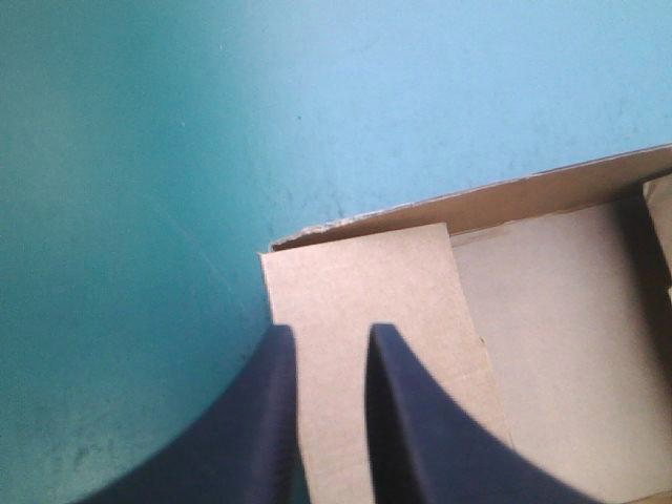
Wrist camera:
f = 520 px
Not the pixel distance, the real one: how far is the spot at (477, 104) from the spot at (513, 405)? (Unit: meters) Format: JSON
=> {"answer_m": 0.194}
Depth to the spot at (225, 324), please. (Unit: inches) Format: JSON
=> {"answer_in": 13.0}
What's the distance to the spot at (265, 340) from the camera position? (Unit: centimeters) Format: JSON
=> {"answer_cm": 10.6}
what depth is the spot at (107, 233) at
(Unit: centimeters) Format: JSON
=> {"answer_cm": 34.3}
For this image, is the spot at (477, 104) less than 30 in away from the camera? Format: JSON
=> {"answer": true}
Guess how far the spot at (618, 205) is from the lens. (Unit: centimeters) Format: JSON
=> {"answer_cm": 33.5}
